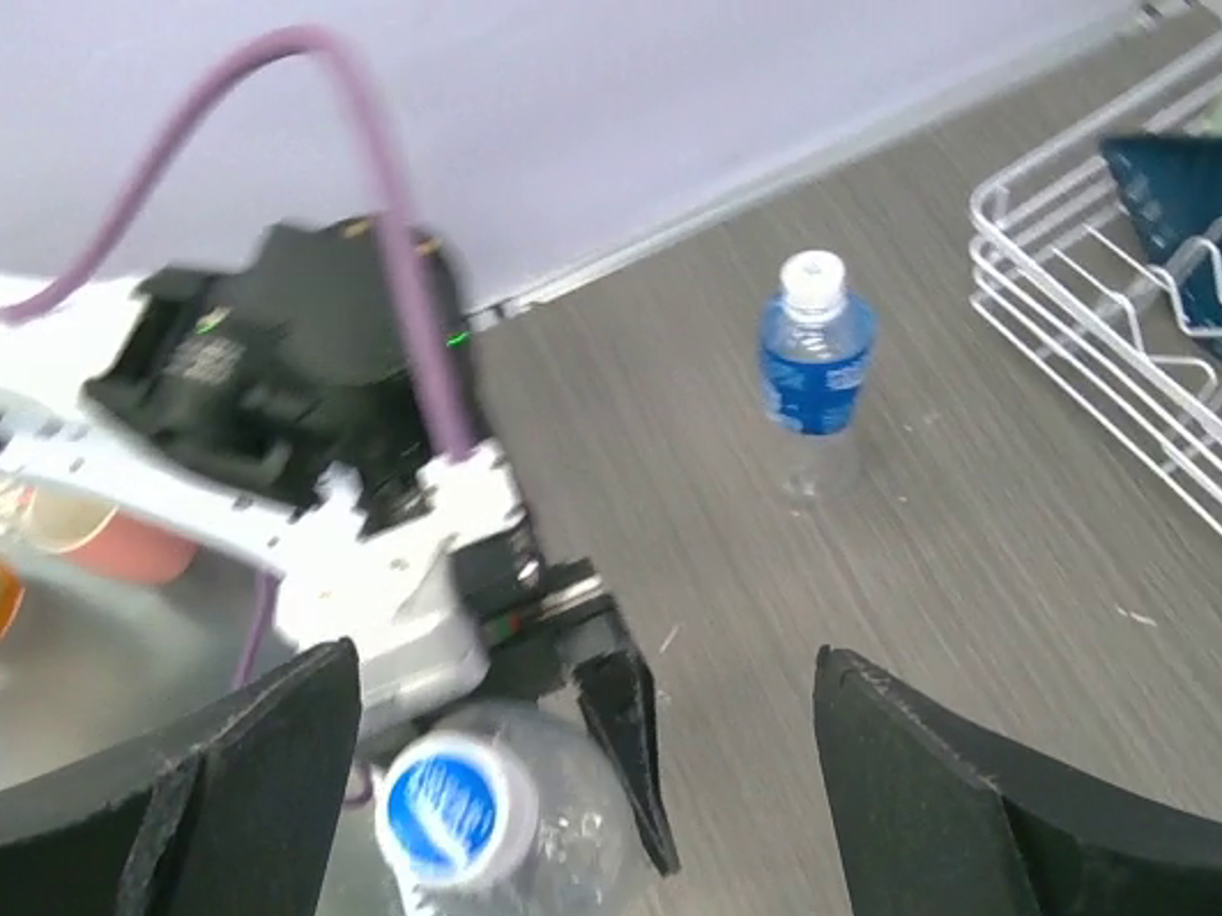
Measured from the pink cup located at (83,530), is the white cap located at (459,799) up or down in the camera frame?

Down

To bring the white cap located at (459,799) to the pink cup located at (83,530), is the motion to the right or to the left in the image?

Left

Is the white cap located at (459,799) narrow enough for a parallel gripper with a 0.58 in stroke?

No

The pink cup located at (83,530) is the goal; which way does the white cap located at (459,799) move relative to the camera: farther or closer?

Farther

